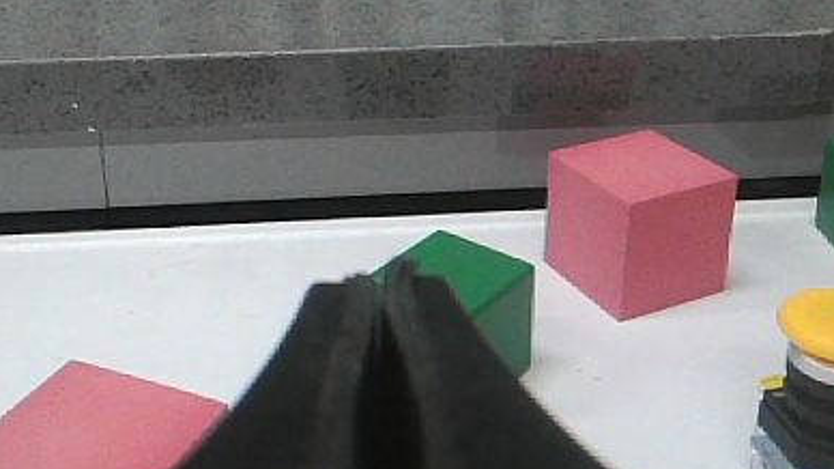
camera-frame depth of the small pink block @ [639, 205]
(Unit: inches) approximately 17.8 in
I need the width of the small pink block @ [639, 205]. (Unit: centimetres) approximately 8.0 cm
